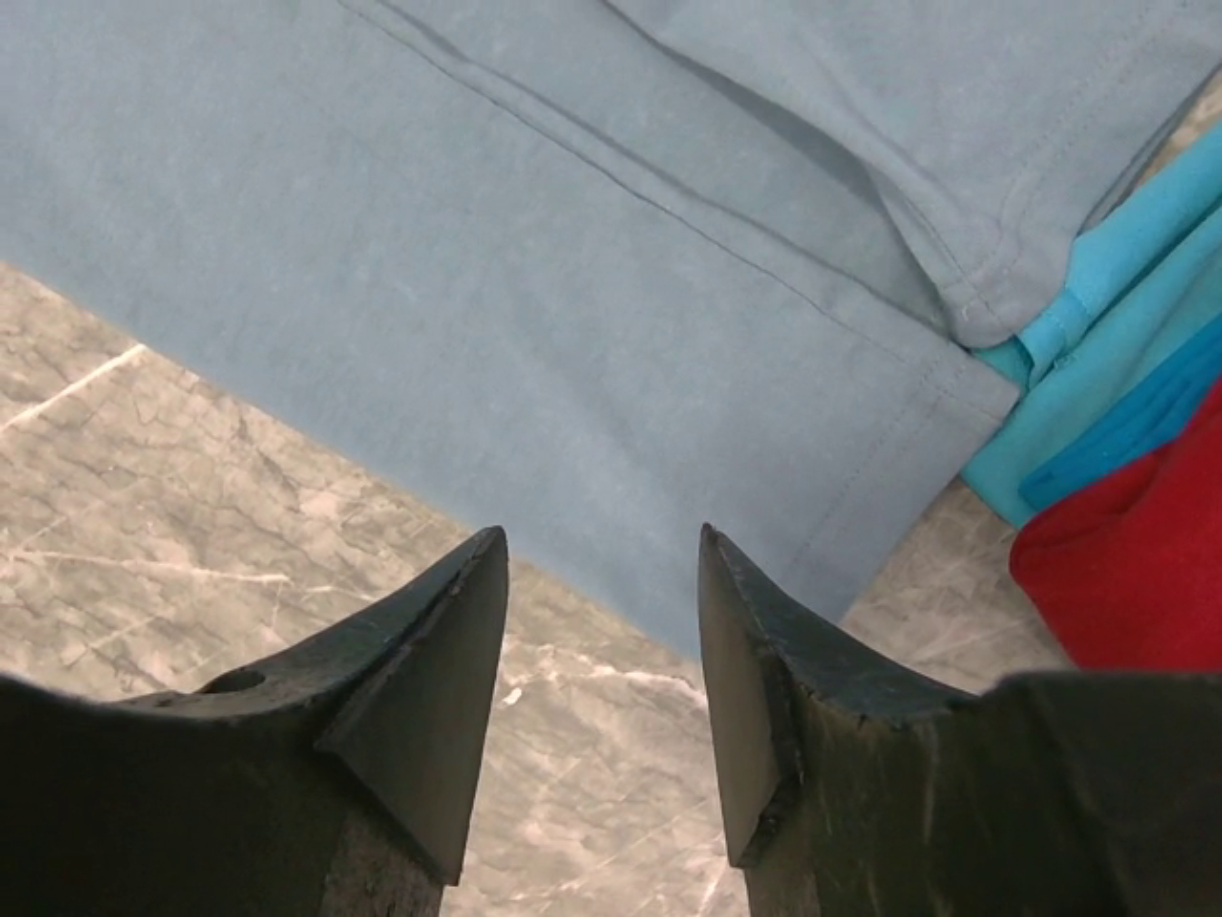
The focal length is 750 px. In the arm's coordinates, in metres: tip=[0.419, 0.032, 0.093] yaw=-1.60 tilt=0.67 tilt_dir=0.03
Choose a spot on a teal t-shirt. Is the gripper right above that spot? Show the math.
Teal t-shirt: pixel (1129, 327)
Spot straight below the gripper: (623, 461)
Offset right in the picture ≈ 0.133 m
Offset up in the picture ≈ 0.042 m
Picture right, in the arm's axes = (cos(yaw), sin(yaw)) = (cos(-1.60), sin(-1.60)) = (-0.029, -1.000)
Picture up, in the arm's axes = (-sin(yaw), cos(yaw)) = (1.000, -0.029)
Move = offset right × picture right + offset up × picture up = 0.133 × (-0.029, -1.000) + 0.042 × (1.000, -0.029) = (0.038, -0.134) m
New position = tip + move = (0.419, 0.032) + (0.038, -0.134) = (0.457, -0.102) m
Length of the move = √(0.038² + (-0.134)²) = 0.139 m
Lined up (within 0.02 m)? 0.139 ≥ 0.02, so no
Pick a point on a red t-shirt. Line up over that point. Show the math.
Red t-shirt: pixel (1129, 553)
Spot straight below the gripper: (623, 461)
Offset right in the picture ≈ 0.111 m
Offset up in the picture ≈ -0.004 m
Picture right, in the arm's axes = (cos(yaw), sin(yaw)) = (cos(-1.60), sin(-1.60)) = (-0.029, -1.000)
Picture up, in the arm's axes = (-sin(yaw), cos(yaw)) = (1.000, -0.029)
Move = offset right × picture right + offset up × picture up = 0.111 × (-0.029, -1.000) + (-0.004) × (1.000, -0.029) = (-0.007, -0.111) m
New position = tip + move = (0.419, 0.032) + (-0.007, -0.111) = (0.412, -0.079) m
Length of the move = √((-0.007)² + (-0.111)²) = 0.111 m
Lined up already (within 0.02 m)? 0.111 ≥ 0.02, so no
